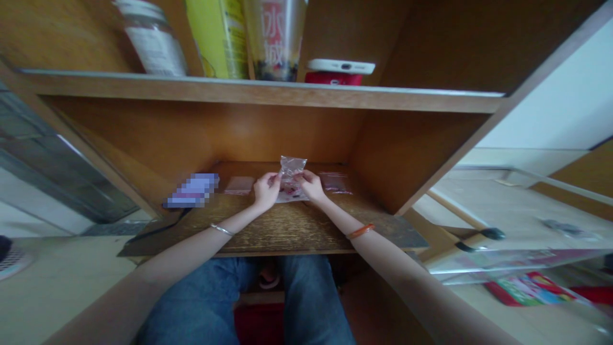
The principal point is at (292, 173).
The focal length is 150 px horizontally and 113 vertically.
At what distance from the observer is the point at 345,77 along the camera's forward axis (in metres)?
0.226

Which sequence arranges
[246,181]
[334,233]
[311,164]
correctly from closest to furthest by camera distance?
[334,233], [246,181], [311,164]

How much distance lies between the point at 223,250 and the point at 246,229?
62 millimetres

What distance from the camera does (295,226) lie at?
1.148 ft

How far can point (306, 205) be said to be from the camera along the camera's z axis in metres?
0.416

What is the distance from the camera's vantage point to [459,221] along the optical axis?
47.8 cm

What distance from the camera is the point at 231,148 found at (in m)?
0.634

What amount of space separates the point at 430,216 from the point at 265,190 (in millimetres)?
548

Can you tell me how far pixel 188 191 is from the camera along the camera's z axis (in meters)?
0.401

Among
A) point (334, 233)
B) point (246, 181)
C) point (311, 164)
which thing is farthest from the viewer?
point (311, 164)

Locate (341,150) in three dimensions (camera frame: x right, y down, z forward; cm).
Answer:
(20.0, -12.3, 62.2)

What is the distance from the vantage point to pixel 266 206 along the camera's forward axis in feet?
1.146

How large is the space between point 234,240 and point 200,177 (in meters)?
0.249

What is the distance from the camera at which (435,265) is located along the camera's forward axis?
0.559 m

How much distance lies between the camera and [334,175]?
1.725 ft

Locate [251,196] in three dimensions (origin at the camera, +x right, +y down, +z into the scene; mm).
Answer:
(-118, 86, 436)

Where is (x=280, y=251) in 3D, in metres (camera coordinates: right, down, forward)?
(-0.023, 0.201, 0.298)

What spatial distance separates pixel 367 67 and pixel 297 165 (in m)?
0.275

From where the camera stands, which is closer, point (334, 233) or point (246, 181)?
point (334, 233)

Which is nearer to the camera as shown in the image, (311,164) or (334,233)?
(334,233)

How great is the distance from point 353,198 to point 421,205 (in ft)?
0.993

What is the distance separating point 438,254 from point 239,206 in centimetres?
71.6
